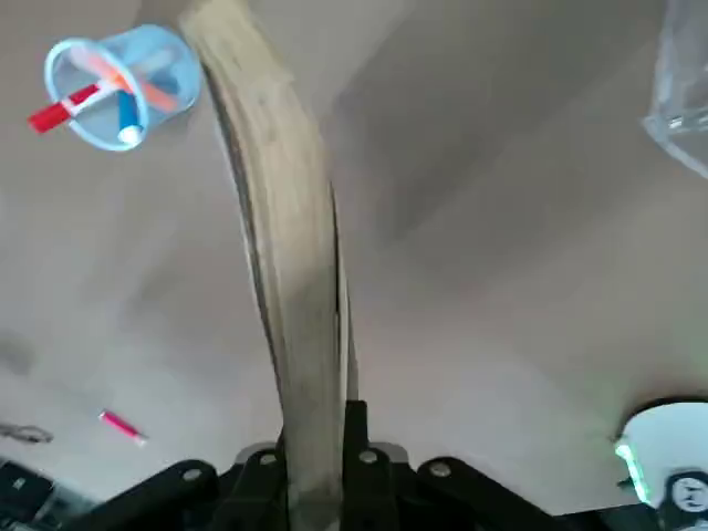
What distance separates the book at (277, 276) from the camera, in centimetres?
9.4 centimetres

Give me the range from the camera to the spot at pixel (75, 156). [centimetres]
52.9 centimetres

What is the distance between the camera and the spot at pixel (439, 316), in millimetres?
558 millimetres

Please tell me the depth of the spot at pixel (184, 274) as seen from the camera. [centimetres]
62.1 centimetres

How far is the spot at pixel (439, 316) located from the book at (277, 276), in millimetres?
485 millimetres

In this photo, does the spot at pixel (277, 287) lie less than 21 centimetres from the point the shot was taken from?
yes

